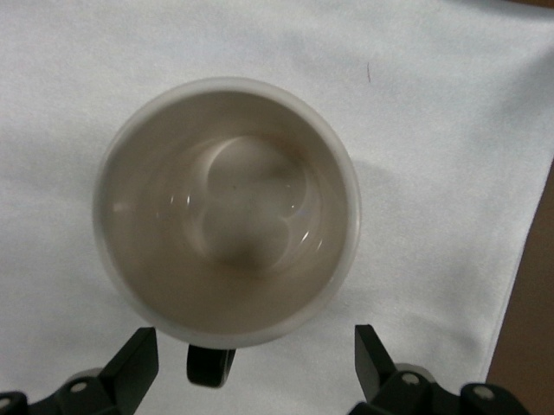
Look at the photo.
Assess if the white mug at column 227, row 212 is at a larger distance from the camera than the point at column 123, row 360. yes
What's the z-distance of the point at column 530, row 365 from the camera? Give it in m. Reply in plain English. The point at column 530, row 365 has a depth from the camera of 0.199 meters.
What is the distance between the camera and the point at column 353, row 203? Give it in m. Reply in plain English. From where the picture was taken, the point at column 353, row 203 is about 0.198 meters away.
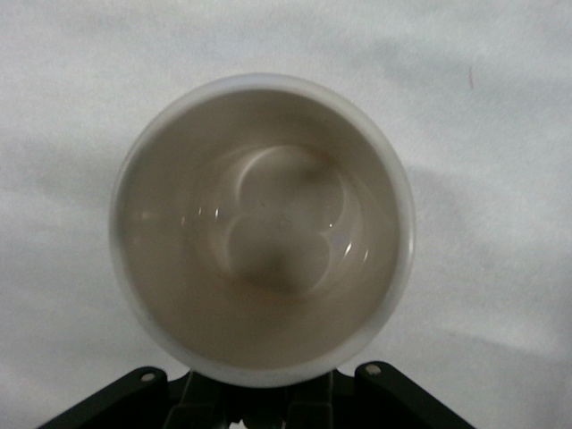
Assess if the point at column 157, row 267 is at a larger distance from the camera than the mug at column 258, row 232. no
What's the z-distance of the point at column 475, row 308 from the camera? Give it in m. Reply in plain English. The point at column 475, row 308 has a depth from the camera of 0.186 meters.
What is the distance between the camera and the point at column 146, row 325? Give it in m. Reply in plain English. From where the picture was taken, the point at column 146, row 325 is about 0.101 meters away.
